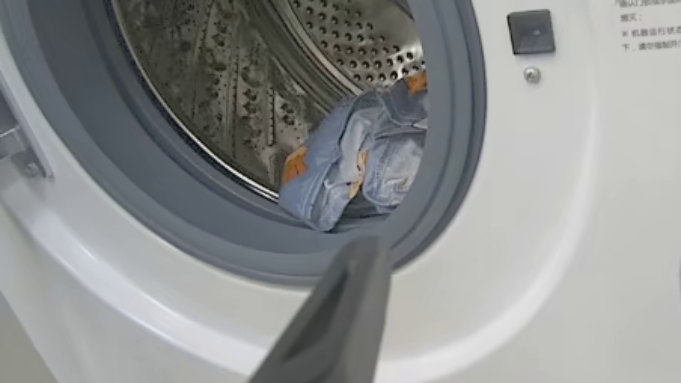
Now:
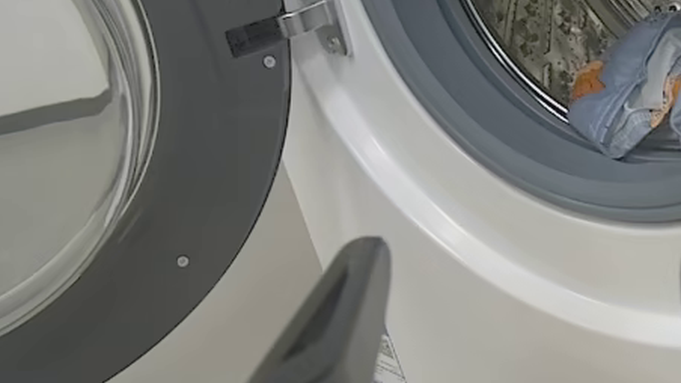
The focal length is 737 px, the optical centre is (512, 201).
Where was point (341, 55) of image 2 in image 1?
[41, 178]
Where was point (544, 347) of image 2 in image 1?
out of view
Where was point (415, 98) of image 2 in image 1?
[123, 208]
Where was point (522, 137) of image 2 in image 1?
[234, 227]
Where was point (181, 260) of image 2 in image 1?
out of view
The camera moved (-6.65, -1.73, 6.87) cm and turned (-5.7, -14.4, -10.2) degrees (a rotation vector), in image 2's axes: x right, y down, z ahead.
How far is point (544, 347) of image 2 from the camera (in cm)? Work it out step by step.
Same point in image 1: out of view, so can't triangulate
Estimated depth: about 53.8 cm
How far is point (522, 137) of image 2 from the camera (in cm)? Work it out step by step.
Same point in image 1: (234, 227)
Lens distortion: small
With the camera's turn undone = (234, 227) rotated by (5.7, 14.4, 10.2) degrees = (436, 123)
Parallax in x = 436 - 522 = -86 px
Pixels from centre = 436 - 512 = -76 px
Depth = (focal length * move right - pixels from centre * move ahead) / parallax = (737 * (-6.65) - (-76) * 6.87) / (-86) = (-4901.05 - (-522.12)) / (-86) = -4378.93 / (-86) = 50.9 cm
